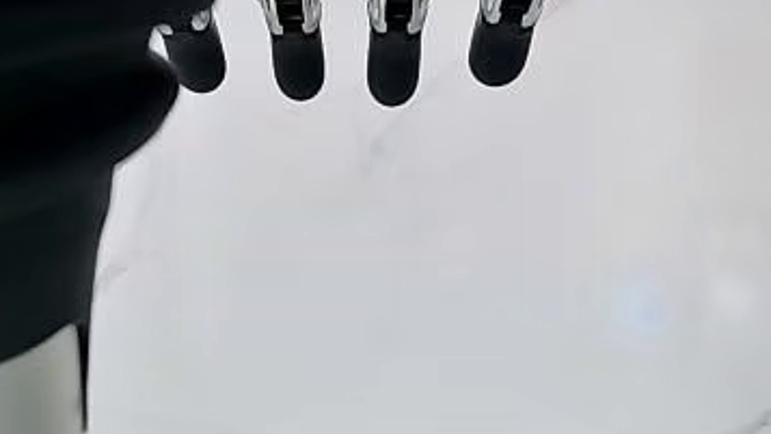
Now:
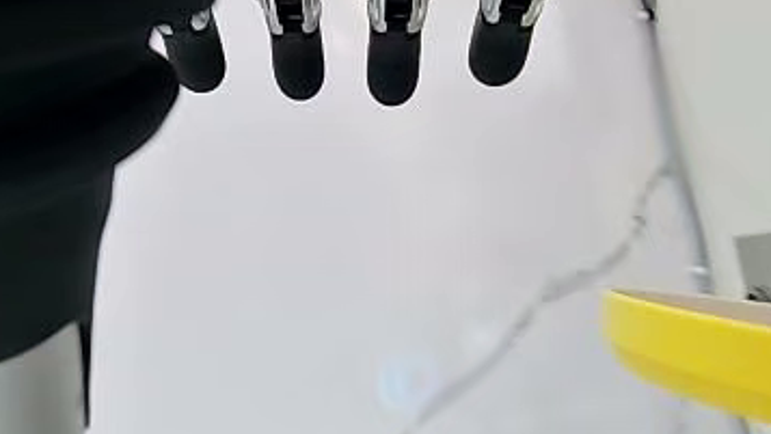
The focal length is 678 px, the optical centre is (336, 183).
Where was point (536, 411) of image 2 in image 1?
out of view
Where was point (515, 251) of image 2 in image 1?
out of view
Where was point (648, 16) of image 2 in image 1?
out of view
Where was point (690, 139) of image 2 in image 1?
out of view
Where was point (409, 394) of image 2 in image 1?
out of view
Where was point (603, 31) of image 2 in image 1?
out of view
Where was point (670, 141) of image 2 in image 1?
out of view
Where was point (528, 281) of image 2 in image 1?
out of view
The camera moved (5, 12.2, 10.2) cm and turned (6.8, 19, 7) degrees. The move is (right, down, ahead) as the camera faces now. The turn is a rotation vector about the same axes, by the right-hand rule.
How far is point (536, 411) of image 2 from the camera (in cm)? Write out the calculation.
In image 1: out of view, so can't triangulate
Estimated depth ≈ 59.6 cm
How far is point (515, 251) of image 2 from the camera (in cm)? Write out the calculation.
In image 1: out of view, so can't triangulate
Estimated depth ≈ 61.0 cm
